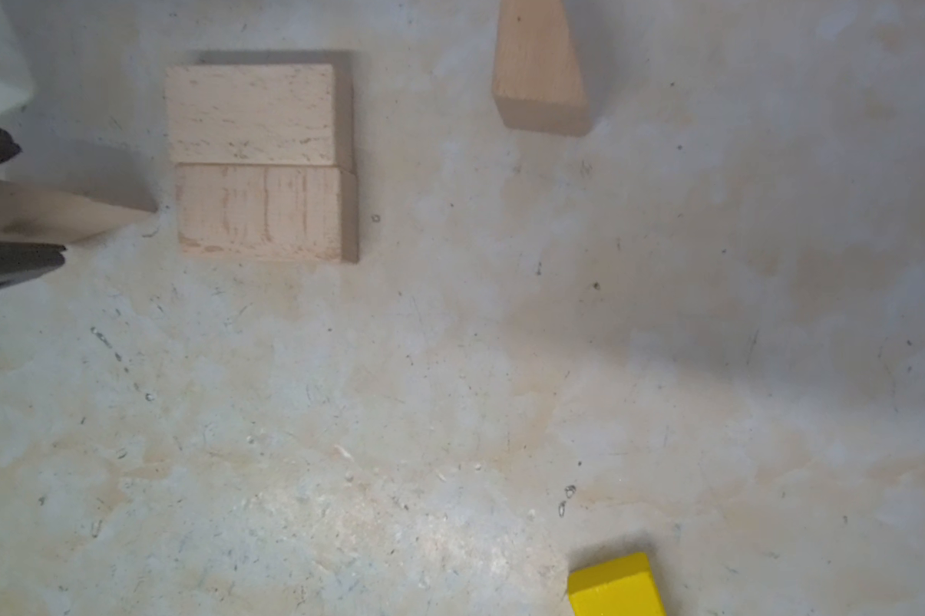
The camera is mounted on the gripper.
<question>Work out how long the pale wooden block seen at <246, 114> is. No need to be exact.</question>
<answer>61 millimetres</answer>
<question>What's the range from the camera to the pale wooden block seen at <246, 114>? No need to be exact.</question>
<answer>167 millimetres</answer>
